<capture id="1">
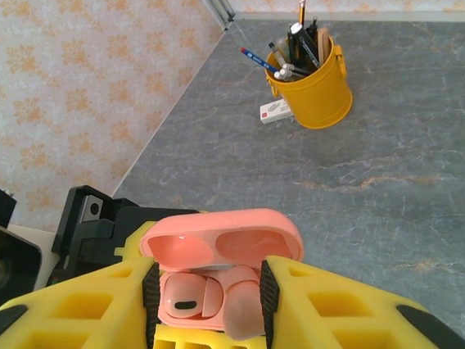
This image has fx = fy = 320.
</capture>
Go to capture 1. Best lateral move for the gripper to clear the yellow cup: left.
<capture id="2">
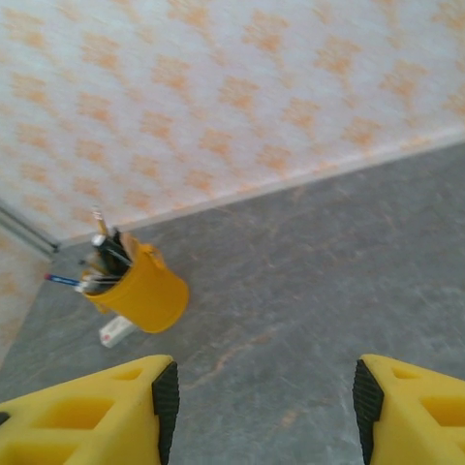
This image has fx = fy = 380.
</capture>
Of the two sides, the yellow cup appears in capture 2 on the left.
